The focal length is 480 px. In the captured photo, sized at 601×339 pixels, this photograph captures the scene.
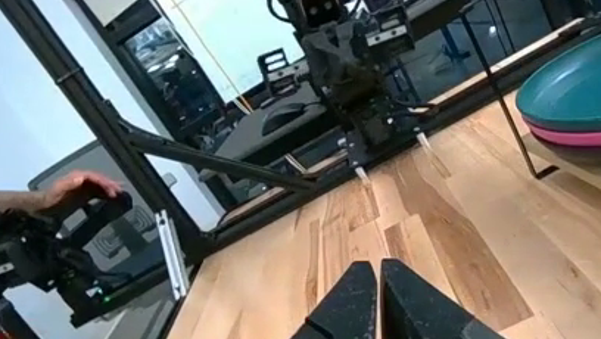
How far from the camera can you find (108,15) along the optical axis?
3707 millimetres

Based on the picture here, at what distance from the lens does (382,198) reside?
0.64 m

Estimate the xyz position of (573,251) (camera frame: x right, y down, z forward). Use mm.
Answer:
(211, 63, 351)

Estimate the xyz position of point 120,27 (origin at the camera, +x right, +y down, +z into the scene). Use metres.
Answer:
(-1.317, -1.037, 3.675)

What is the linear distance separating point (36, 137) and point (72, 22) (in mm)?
1264

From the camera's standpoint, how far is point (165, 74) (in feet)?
12.18

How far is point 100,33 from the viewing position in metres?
3.71

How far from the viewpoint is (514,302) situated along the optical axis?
0.34 metres

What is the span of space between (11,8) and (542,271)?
2.488 feet

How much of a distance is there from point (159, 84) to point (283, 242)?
10.879 ft

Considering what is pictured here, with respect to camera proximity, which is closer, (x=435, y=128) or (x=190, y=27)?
(x=435, y=128)

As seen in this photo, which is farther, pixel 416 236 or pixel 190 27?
pixel 190 27

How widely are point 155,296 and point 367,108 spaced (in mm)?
514

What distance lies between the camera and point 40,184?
2.40m

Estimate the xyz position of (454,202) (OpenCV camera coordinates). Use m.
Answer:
(0.171, 0.037, 0.520)

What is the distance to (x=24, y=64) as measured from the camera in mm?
2737

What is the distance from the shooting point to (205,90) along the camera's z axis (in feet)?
12.05

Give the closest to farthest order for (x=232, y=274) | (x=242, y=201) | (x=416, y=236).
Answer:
1. (x=416, y=236)
2. (x=232, y=274)
3. (x=242, y=201)

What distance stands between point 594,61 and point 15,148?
9.293 feet

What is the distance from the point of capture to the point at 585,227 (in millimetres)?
366

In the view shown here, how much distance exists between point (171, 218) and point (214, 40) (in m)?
2.85

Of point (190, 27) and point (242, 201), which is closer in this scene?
point (242, 201)

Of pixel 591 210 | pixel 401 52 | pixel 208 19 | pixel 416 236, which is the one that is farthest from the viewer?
pixel 208 19
